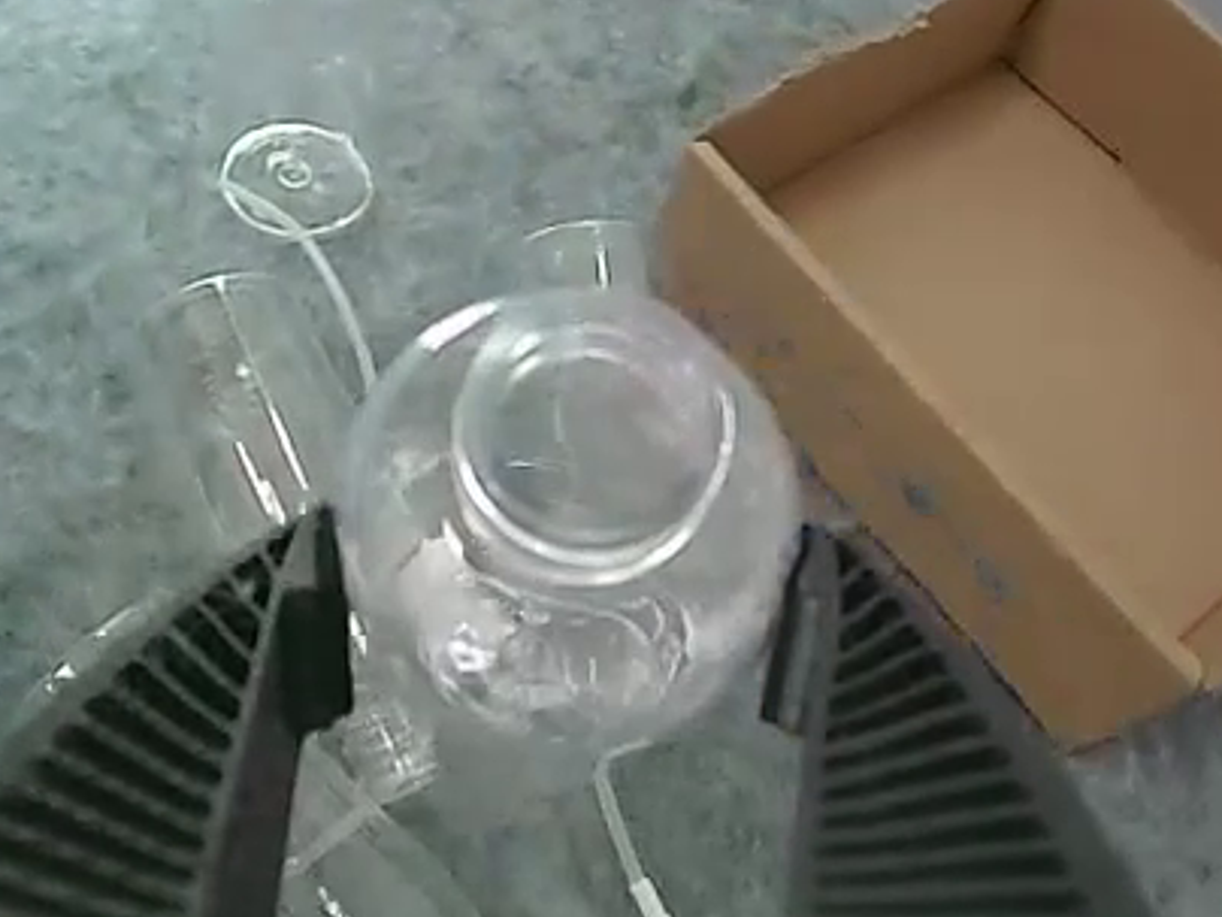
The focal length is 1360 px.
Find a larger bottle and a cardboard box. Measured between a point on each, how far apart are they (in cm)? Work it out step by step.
Larger bottle: pixel (570, 479), depth ≈ 12.3 cm
Cardboard box: pixel (1087, 313), depth ≈ 38.1 cm
Gap across the image ≈ 15.5 cm
Depth gap = 38.1 - 12.3 = 25.8 cm
Straight-line distance = sqrt(gap across the image^2 + depth gap^2) = sqrt(15.5^2 + 25.8^2) = 30.1 cm
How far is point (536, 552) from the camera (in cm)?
12.0
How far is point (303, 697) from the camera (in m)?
0.117
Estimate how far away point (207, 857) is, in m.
0.087
